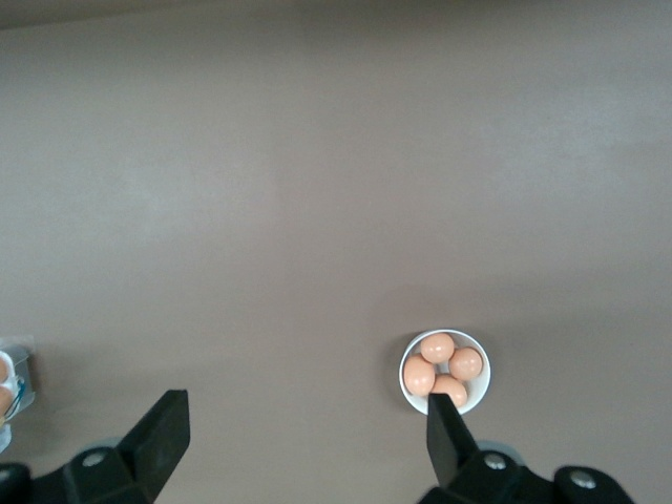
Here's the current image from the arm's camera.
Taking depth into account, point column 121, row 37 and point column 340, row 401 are 58 cm apart.
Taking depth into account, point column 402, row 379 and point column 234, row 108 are 42 cm apart.
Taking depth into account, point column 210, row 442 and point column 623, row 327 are 61 cm apart.
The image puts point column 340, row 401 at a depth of 58 cm.
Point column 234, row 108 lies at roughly 54 cm from the camera.
